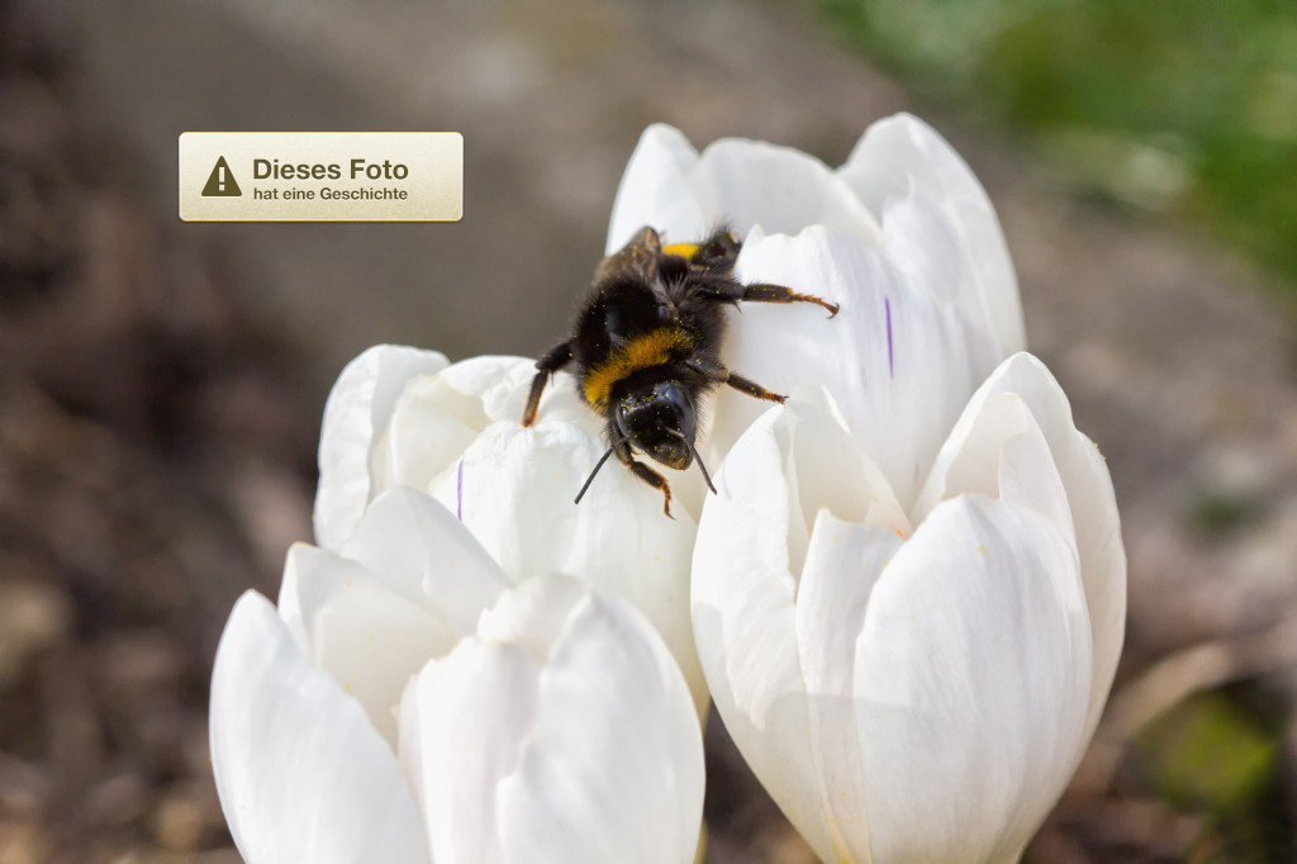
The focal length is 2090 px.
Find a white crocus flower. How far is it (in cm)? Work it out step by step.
Location: (853, 262)
Endpoints: (646, 133), (984, 375)
Size in the image = sqrt((984 - 646)^2 + (375 - 133)^2) = 416 px
Actual size ≈ 2.9 cm
Depth = focal length * actual size / size in the image = 2090 * 2.9 / 416 = 14.6 cm
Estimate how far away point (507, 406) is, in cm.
14.4
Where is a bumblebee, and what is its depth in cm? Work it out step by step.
Location: (657, 349)
Endpoints: (578, 502), (717, 229)
Size in the image = sqrt((717 - 578)^2 + (502 - 229)^2) = 306 px
Actual size ≈ 2.1 cm
Depth = focal length * actual size / size in the image = 2090 * 2.1 / 306 = 14.3 cm
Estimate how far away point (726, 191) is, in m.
0.158
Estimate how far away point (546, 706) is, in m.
0.121
